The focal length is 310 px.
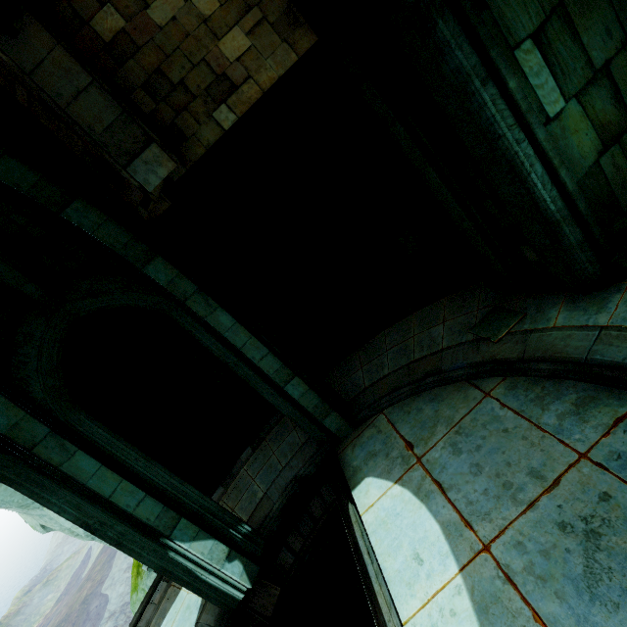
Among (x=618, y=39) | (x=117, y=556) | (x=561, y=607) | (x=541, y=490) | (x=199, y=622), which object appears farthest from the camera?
(x=117, y=556)

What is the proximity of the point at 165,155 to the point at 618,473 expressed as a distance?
23.9 feet

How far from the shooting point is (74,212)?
4.48m

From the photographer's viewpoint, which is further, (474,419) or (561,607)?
(474,419)

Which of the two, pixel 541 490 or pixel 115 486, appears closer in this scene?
pixel 541 490

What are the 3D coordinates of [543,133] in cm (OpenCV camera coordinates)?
(321, -251, 438)

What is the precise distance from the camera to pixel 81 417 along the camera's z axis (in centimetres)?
538

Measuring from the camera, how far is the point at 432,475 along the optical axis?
4.96 meters

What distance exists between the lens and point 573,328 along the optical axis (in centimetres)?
499

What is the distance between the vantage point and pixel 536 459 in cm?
408

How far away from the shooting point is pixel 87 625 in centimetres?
3600

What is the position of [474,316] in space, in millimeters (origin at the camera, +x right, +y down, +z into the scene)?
(3550, 76, 6906)

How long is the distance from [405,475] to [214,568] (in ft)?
12.9

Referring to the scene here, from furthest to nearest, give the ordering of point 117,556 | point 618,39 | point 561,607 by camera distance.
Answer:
point 117,556
point 618,39
point 561,607

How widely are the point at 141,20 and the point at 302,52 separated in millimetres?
2597

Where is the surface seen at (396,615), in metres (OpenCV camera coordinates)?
(1.08, 3.94, 4.09)

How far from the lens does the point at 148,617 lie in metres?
7.43

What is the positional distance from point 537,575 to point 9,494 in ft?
31.4

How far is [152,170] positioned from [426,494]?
6.64m

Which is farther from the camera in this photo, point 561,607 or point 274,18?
point 274,18

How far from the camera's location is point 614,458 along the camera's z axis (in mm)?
3535

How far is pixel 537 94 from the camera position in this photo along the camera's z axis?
4.56 m

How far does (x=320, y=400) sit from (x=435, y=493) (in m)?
2.78
